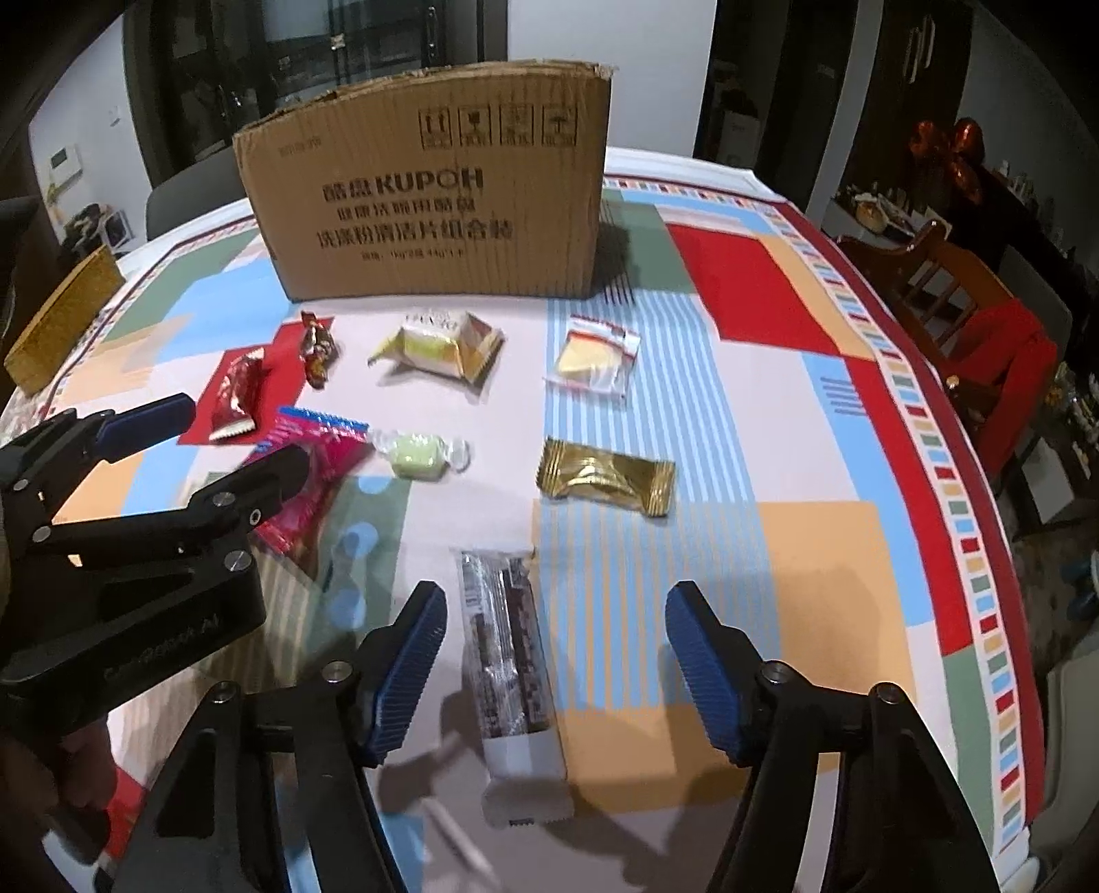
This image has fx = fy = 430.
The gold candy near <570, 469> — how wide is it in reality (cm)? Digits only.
2.3

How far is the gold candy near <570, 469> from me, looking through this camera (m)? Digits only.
0.182

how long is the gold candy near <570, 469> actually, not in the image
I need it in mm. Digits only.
59

